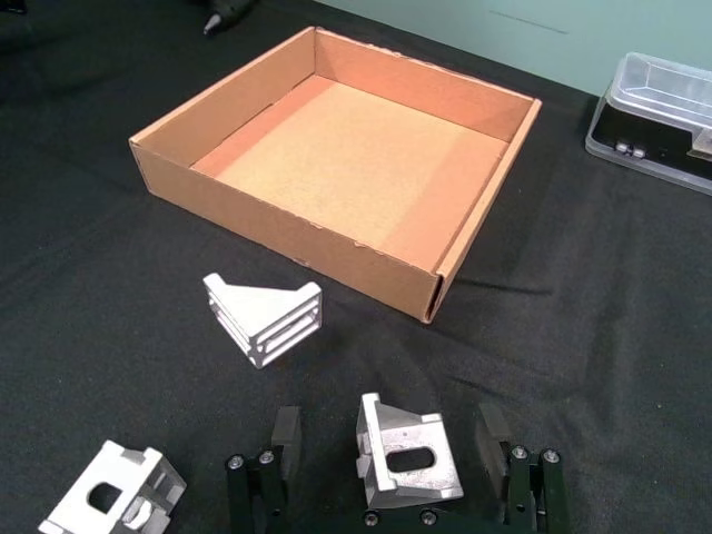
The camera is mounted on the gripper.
- Estimate the camera's range to the point at (167, 328). [m]
- 0.224 m
- Let me know the depth of the point at (240, 107). [m]
- 0.328 m
- Does the angle iron @ (403, 456) fall at a range of less than 0.093 m from the camera?
- no
- Roughly how far is the point at (240, 107) from the point at (455, 437) in the actual scene? [m]
- 0.270 m
- Work out how far the point at (668, 263) is from the camera's viewpoint. [m]
- 0.286 m
- the camera and the point at (104, 264) less than 0.61 m apart?
- yes
- Please determine how far apart the angle iron @ (403, 456) and the point at (668, 263) are. [m]
- 0.224 m
